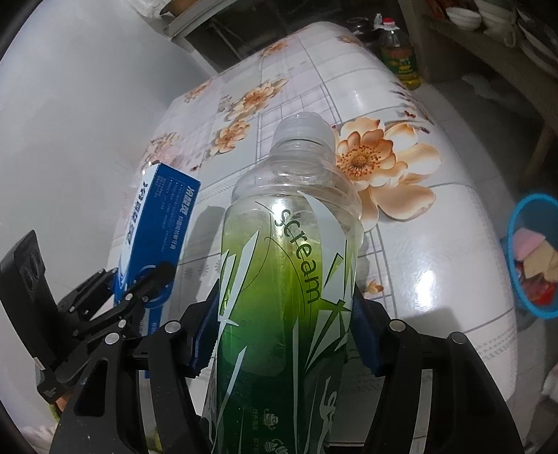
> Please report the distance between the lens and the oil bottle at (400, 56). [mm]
589
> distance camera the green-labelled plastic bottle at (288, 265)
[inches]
3.2
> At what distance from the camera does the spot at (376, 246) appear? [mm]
130
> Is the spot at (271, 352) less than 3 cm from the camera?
No
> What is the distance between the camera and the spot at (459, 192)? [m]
0.113
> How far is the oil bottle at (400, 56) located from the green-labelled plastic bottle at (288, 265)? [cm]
98.4
